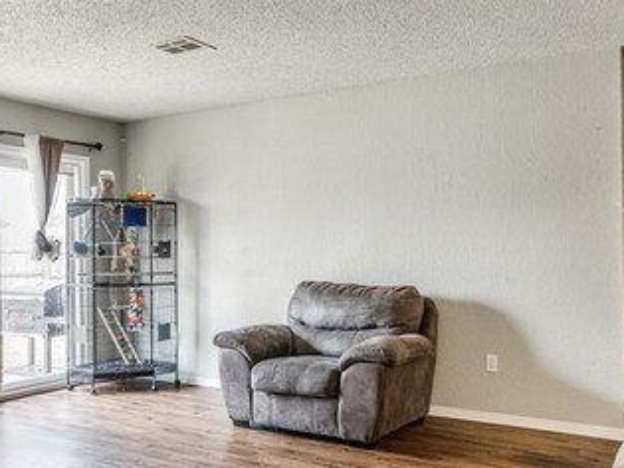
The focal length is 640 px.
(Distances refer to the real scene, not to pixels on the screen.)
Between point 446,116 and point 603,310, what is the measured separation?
160 cm

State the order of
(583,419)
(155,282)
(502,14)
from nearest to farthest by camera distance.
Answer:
(502,14), (583,419), (155,282)

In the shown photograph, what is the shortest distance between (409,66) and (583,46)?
3.39 feet

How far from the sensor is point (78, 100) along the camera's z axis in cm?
502

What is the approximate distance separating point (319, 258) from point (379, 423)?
1590 millimetres

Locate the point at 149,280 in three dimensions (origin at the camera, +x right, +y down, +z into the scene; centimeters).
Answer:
(-147, 42, 564)

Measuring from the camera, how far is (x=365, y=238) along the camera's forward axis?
15.5 ft

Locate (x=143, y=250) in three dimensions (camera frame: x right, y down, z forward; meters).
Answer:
(-1.53, 0.16, 5.67)

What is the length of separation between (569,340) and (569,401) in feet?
1.24

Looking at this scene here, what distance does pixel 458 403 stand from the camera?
434 centimetres

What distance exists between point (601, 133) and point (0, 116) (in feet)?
14.0

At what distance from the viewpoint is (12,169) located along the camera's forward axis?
496 centimetres

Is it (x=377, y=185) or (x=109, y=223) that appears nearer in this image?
(x=377, y=185)

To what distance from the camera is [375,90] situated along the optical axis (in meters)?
4.72

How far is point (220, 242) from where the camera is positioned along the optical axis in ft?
17.7

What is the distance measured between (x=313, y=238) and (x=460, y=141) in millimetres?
1298

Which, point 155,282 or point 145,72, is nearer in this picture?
point 145,72

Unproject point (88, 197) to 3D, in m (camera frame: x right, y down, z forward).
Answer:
(-1.98, -0.32, 5.52)

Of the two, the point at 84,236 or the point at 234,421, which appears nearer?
the point at 234,421

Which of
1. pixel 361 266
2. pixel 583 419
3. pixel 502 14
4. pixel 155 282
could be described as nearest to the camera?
pixel 502 14

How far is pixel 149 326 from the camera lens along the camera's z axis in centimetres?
564

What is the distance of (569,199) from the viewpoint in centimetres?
409

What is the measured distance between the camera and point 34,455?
3.44 metres
